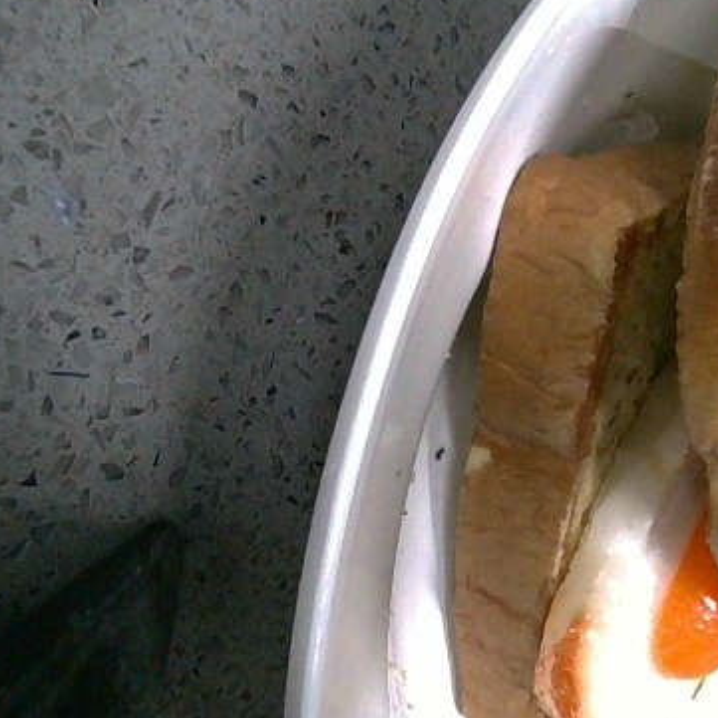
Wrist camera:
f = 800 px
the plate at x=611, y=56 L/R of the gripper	Right
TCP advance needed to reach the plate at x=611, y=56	40 millimetres
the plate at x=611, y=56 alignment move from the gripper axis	Right 16 millimetres, then up 55 millimetres
